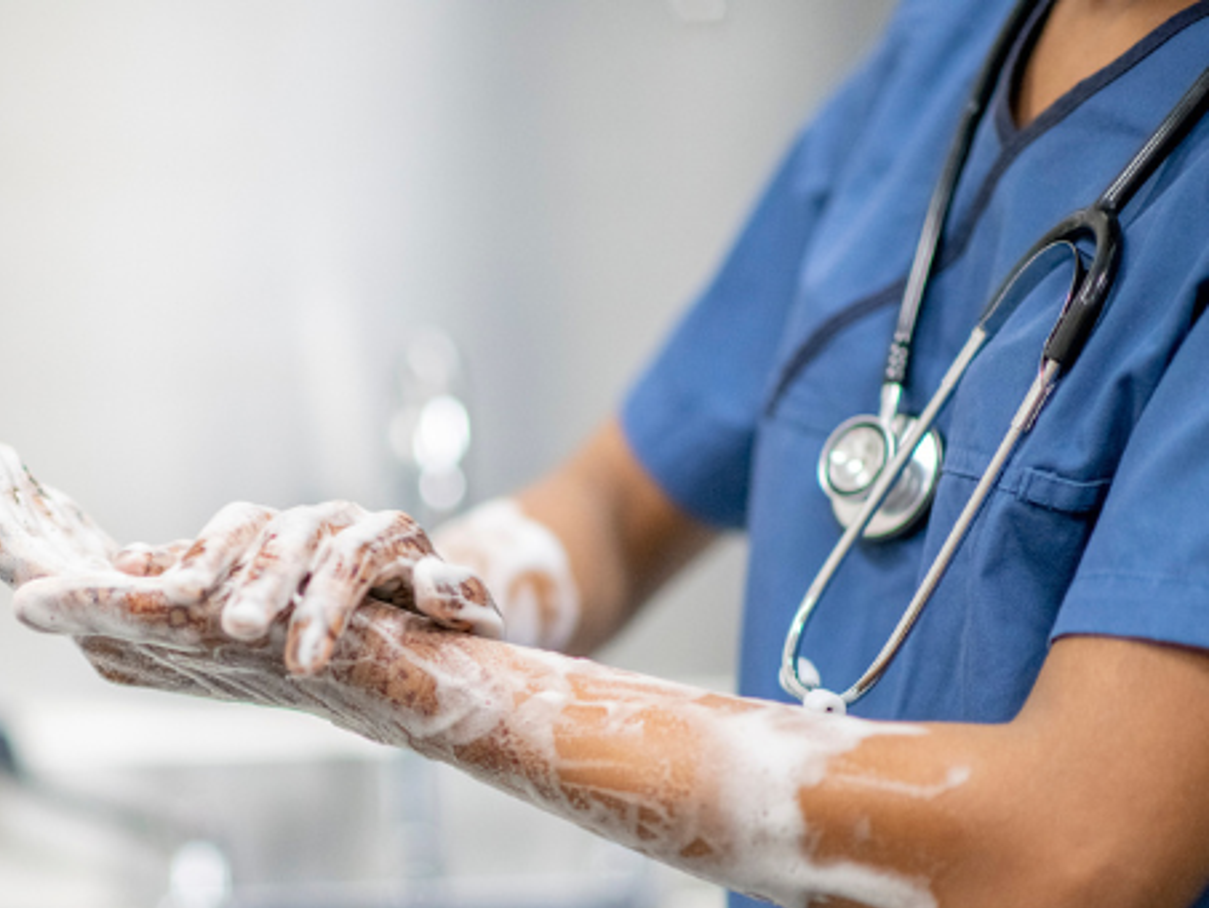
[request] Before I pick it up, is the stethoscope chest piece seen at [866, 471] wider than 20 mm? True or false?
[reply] True
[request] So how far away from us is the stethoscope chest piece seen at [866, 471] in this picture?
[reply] 802 mm
